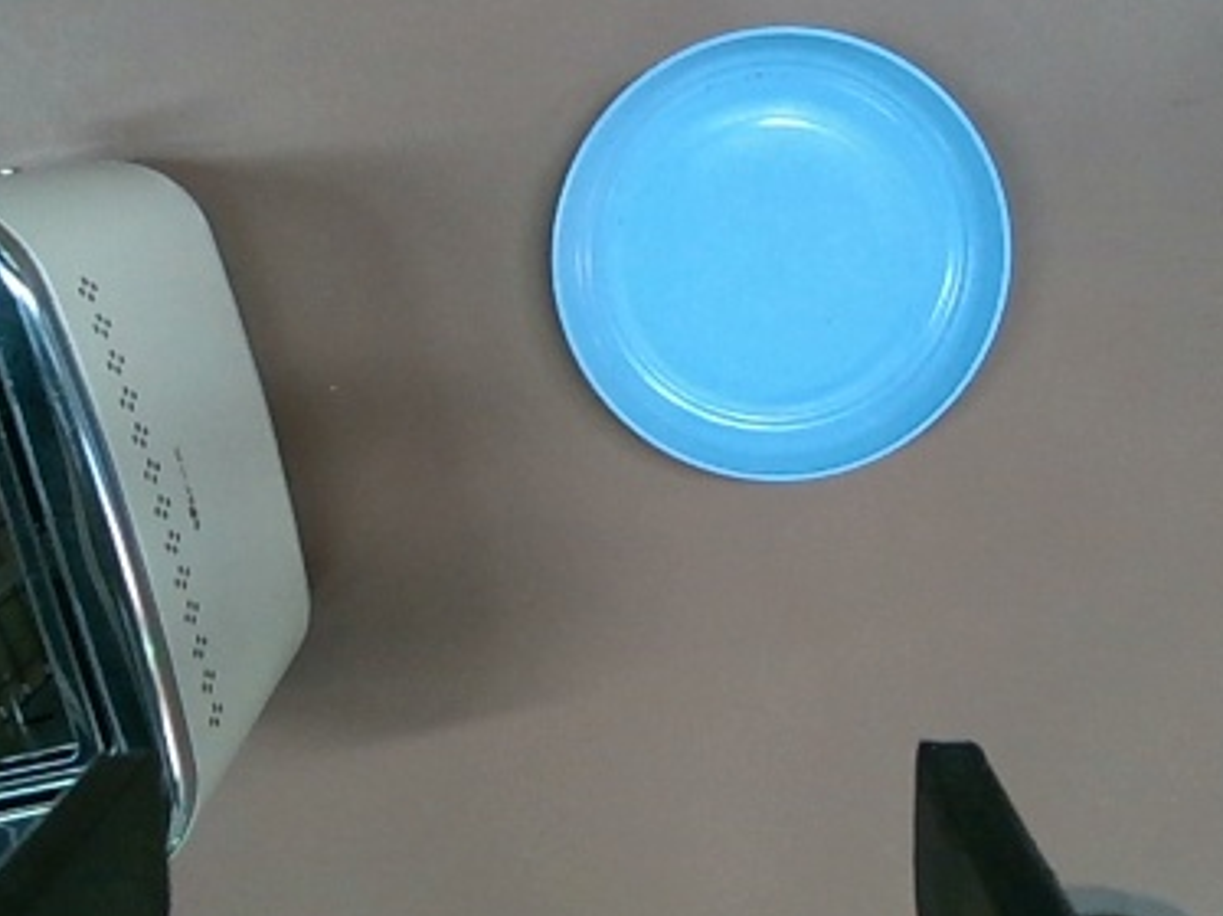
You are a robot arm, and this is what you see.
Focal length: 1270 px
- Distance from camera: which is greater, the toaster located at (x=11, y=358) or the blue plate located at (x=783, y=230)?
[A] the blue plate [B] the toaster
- [A] the blue plate
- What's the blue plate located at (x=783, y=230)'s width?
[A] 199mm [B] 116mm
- [A] 199mm
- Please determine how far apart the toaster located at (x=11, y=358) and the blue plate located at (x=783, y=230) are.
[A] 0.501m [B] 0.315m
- [B] 0.315m
